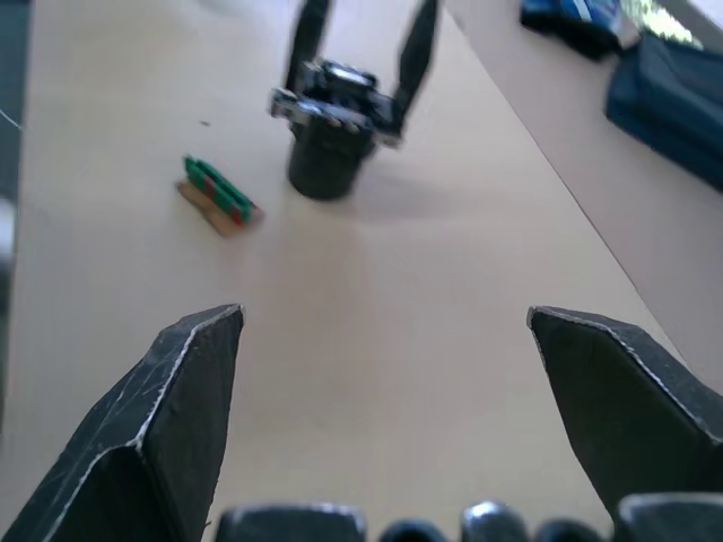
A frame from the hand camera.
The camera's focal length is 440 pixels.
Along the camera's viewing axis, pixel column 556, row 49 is 53.7 cm out.
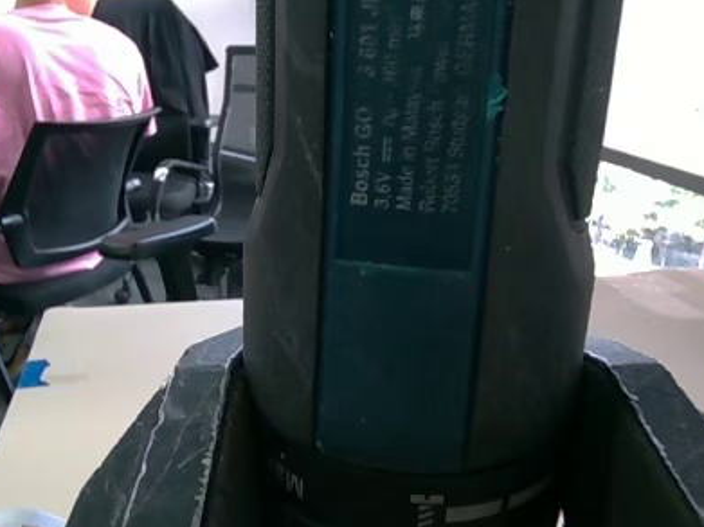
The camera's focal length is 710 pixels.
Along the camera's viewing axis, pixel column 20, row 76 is 142.0 cm out.
